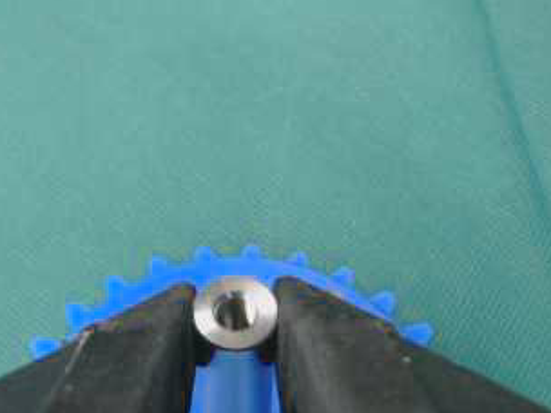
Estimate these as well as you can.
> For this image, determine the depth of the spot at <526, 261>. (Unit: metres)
around 0.247 metres
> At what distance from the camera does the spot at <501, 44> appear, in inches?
around 10.7 inches
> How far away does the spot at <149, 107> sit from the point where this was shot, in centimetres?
around 26.1 centimetres
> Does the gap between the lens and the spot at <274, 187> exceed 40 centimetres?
no
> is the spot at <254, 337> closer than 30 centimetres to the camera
yes
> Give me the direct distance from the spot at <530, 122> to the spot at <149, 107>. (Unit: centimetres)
around 8.4 centimetres
